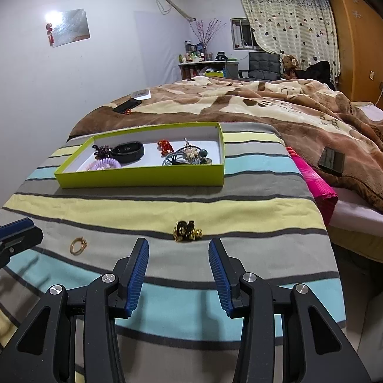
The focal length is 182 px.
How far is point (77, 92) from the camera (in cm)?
124.8
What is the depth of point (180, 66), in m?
2.109
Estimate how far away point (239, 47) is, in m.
1.803
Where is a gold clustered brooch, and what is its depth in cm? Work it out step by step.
Location: (187, 232)
Endpoints: (172, 232), (200, 229)
Apparent size = sqrt((200 - 172)^2 + (232 - 229)^2) = 28 px
Actual size: about 2.7 cm
Distance from the camera = focal length * actual size / apparent size = 182 * 2.7 / 28 = 17.6 cm
